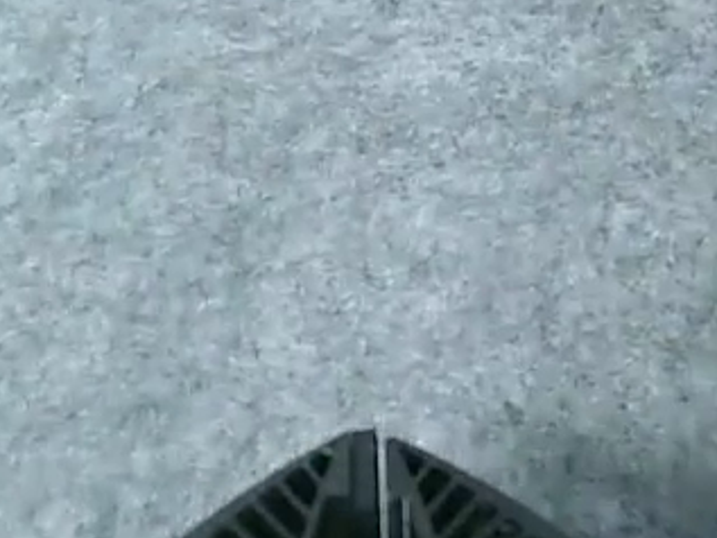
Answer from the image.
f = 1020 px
**Depth to pixel (x=437, y=66), please. Answer in cm. A rough figure will do. Answer in JSON.**
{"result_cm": 22}

**Which object has the greater depth, pixel (x=216, y=57) or pixel (x=281, y=356)? Answer in JSON.**
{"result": "pixel (x=216, y=57)"}

**Straight-line distance, pixel (x=347, y=256) to pixel (x=356, y=145) in cm? A rough figure will do. Answer in JSON.**
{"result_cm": 3}

**Could you figure out which of pixel (x=347, y=256) and pixel (x=270, y=14) is farther away? Answer in JSON.**
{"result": "pixel (x=270, y=14)"}

**So how far away from us is pixel (x=125, y=125) in this picture in cm? A rough figure will do. Answer in JSON.**
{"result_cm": 23}

